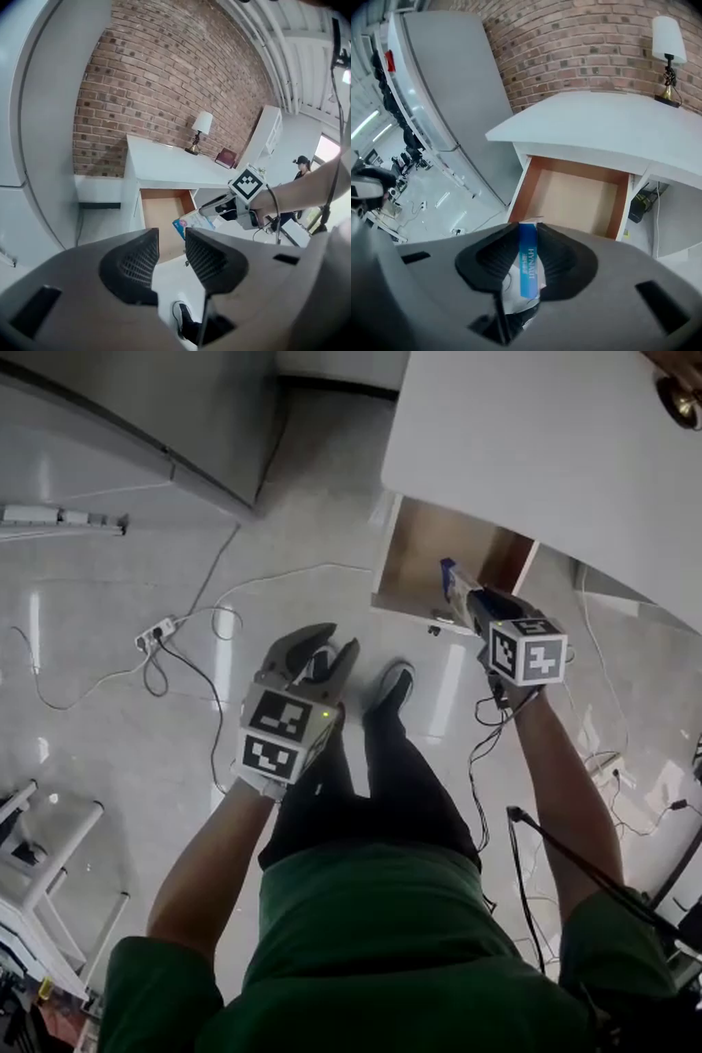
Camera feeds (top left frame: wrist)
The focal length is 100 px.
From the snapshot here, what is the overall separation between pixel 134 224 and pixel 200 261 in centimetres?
45.4

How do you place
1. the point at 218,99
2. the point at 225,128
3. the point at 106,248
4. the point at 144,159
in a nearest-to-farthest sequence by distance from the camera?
the point at 106,248
the point at 144,159
the point at 218,99
the point at 225,128

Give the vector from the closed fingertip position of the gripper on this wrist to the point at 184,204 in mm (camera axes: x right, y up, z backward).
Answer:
(48, -113, -478)

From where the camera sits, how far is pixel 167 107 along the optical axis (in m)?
0.738

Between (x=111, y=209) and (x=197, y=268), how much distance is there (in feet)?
3.616

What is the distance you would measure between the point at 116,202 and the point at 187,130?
0.986 m

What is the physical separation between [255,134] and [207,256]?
1972mm

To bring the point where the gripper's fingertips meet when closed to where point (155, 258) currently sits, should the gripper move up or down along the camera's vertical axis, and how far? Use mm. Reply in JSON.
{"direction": "down", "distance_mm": 33}

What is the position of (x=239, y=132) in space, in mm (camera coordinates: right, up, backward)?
(940, 634, -1317)

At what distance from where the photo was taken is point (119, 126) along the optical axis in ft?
2.148

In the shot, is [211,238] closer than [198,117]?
Yes

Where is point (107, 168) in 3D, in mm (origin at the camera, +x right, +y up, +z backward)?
(-573, 55, -767)

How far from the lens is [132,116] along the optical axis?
2.160 feet

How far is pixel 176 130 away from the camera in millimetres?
880

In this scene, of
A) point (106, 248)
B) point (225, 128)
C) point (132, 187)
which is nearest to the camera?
point (106, 248)

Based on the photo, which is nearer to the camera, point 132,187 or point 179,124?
point 132,187

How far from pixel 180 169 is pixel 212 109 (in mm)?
871

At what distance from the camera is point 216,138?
1171 millimetres

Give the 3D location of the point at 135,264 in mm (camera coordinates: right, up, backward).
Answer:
(-29, -67, -59)

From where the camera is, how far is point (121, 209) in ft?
2.697

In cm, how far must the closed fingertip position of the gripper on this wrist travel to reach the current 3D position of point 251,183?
19.0

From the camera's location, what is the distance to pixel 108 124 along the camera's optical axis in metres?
0.608

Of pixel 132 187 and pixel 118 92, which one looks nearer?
pixel 132 187

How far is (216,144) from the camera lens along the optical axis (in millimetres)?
1235

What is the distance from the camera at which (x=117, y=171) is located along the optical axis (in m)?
0.825

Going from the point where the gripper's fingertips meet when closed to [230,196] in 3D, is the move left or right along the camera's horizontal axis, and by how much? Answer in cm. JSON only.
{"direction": "right", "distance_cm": 13.4}

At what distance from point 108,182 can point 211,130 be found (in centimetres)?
116.2
